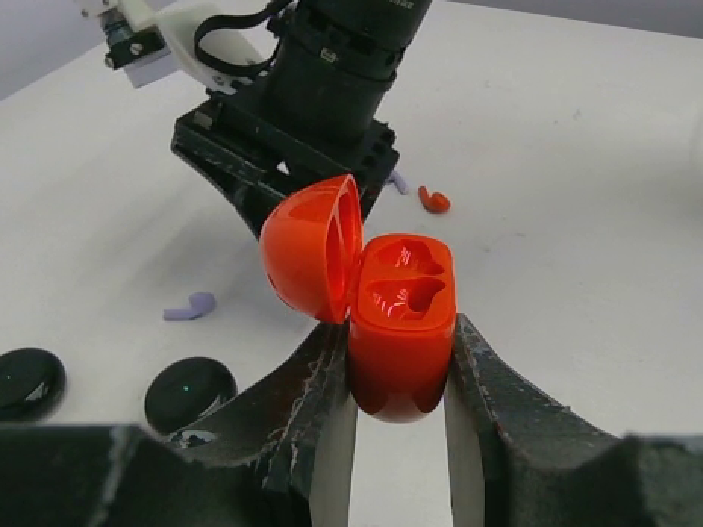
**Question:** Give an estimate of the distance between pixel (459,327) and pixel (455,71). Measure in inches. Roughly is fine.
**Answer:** I'd say 20 in.

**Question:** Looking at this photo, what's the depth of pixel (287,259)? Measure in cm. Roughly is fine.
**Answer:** 11 cm.

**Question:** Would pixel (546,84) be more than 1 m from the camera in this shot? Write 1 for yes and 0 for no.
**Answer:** 0

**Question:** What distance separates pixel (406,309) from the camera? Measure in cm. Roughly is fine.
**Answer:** It's about 12 cm away.

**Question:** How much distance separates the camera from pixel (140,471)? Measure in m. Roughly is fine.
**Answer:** It's 0.04 m away.

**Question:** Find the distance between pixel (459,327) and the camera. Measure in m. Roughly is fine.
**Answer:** About 0.13 m.

